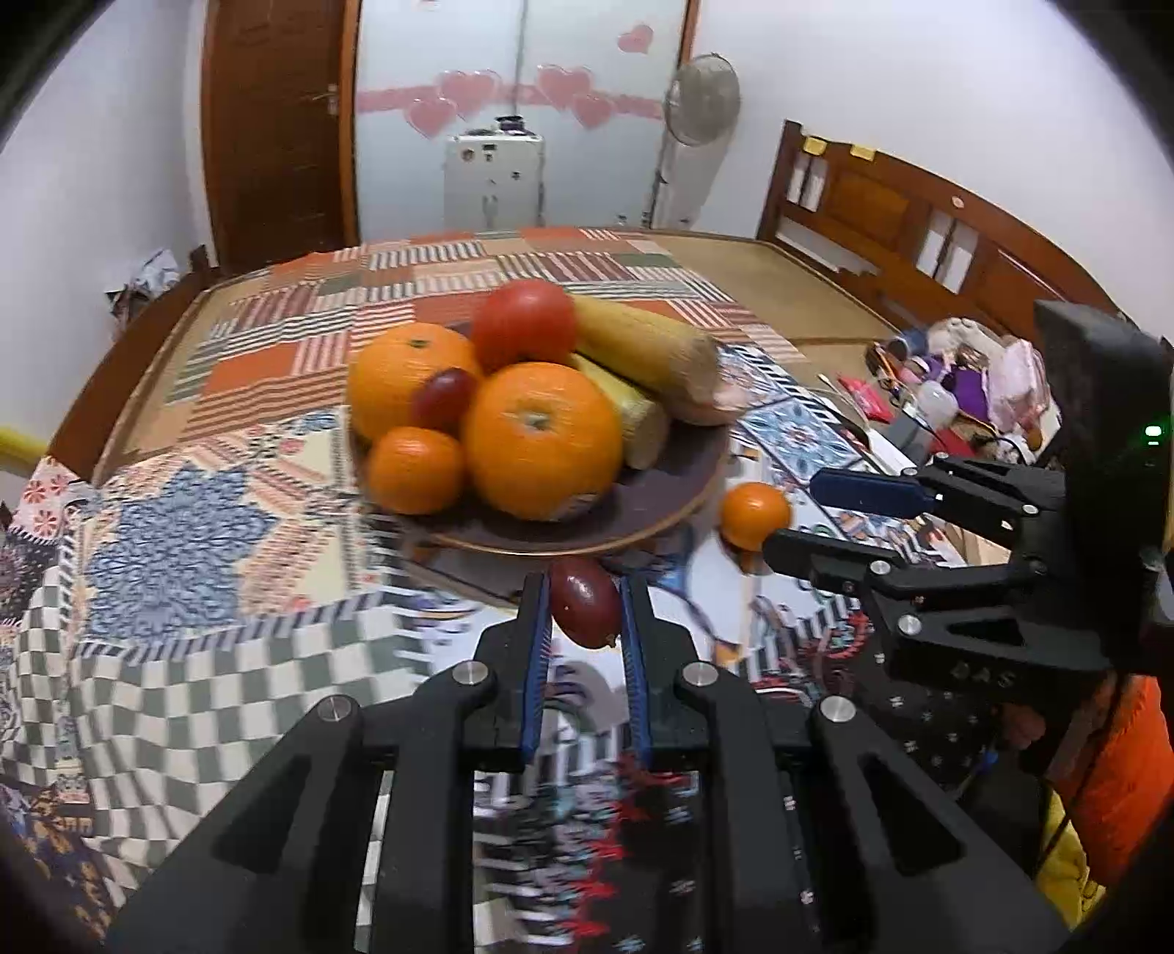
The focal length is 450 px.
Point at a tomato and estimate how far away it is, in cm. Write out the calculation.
Position in the image: (523, 323)
Endpoints: (470, 333), (576, 315)
Apparent size = √((576 - 470)² + (333 - 315)²) = 108 px
True size ≈ 4.7 cm
Depth = focal length · true size / apparent size = 450 · 4.7 / 108 = 19.6 cm
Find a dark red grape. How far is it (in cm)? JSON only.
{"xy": [585, 602], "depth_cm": 11.2}
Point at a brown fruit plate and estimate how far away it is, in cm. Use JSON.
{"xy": [660, 492], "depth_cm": 19.8}
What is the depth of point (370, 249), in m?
0.989
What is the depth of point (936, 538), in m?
0.214
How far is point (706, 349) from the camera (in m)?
0.189
